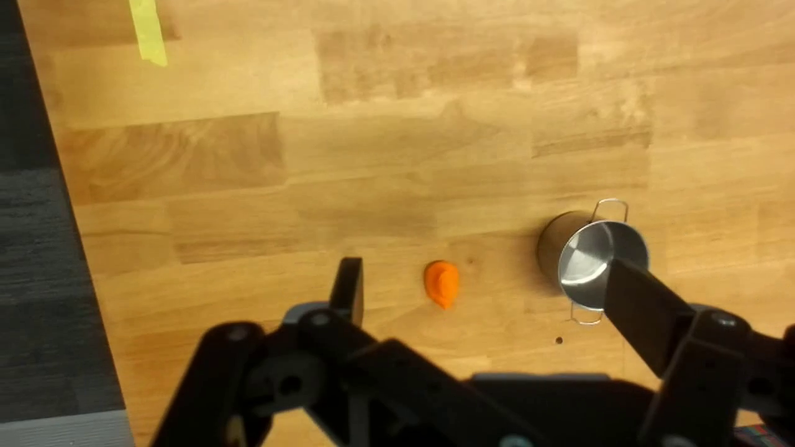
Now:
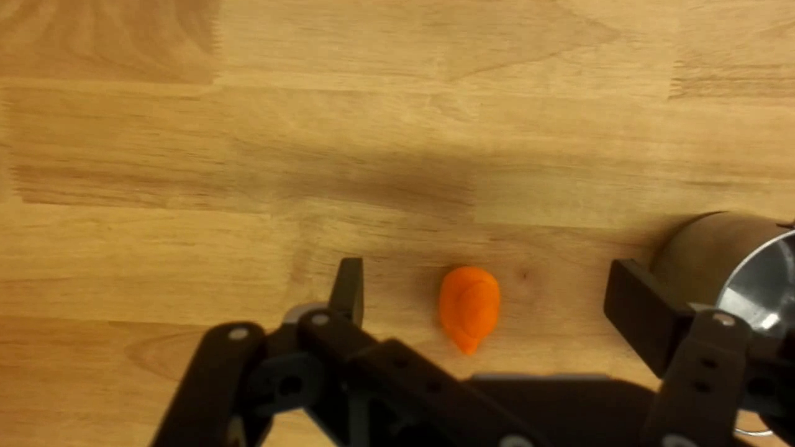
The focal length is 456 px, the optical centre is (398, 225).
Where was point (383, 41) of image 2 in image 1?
[376, 148]
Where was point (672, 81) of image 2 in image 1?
[532, 148]
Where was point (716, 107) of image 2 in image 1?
[557, 159]
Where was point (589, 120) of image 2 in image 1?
[492, 175]
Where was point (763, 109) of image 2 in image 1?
[581, 156]
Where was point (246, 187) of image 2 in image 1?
[310, 237]
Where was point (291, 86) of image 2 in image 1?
[328, 179]
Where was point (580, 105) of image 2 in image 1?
[486, 167]
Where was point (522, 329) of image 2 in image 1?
[474, 291]
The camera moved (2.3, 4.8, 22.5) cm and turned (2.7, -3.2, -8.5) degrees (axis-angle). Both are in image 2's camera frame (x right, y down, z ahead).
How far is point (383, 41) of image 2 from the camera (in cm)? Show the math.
Match in image 1: (376, 148)
Lens distortion: small
With the camera's turn undone = (376, 148) rotated by (-2.7, 3.2, 8.5) degrees = (411, 169)
Shift in y = 169 - 41 = 128 px
Pixels from centre = 169 - 225 = -56 px
Depth = (focal length * move down - pixels from centre * move ahead) / shift = (456 * 4.8 - (-56) * 22.5) / 128 = (2188.8 - (-1260)) / 128 = 3448.8 / 128 = 26.9 cm
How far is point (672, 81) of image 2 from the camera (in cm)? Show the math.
Match in image 1: (532, 148)
Lens distortion: small
With the camera's turn undone = (532, 148) rotated by (-2.7, 3.2, 8.5) degrees = (568, 191)
Shift in y = 191 - 81 = 110 px
Pixels from centre = 191 - 225 = -34 px
Depth = (focal length * move down - pixels from centre * move ahead) / shift = (456 * 4.8 - (-34) * 22.5) / 110 = (2188.8 - (-765)) / 110 = 2953.8 / 110 = 26.9 cm
